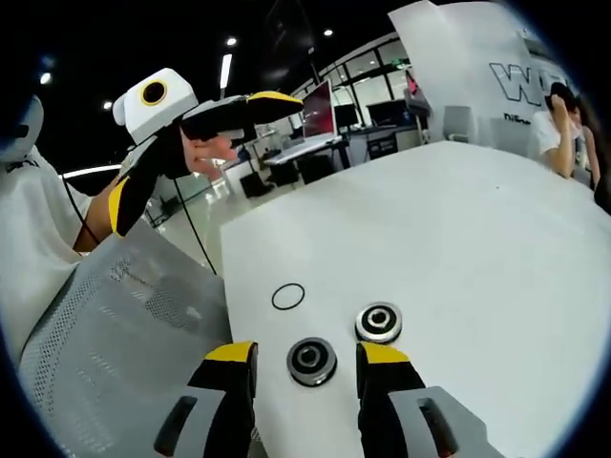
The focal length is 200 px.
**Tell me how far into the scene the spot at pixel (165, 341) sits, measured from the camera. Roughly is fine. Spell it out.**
One hundred sixty-four millimetres.

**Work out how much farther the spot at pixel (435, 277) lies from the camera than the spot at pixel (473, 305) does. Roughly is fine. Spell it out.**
Forty-nine millimetres.

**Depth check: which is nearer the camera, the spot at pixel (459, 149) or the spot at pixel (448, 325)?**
The spot at pixel (448, 325).

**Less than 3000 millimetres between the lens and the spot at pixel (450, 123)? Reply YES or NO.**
YES.

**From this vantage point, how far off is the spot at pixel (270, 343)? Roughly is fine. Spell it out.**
One hundred ninety millimetres.

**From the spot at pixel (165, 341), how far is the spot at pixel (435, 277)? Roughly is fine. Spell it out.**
Three hundred eleven millimetres.

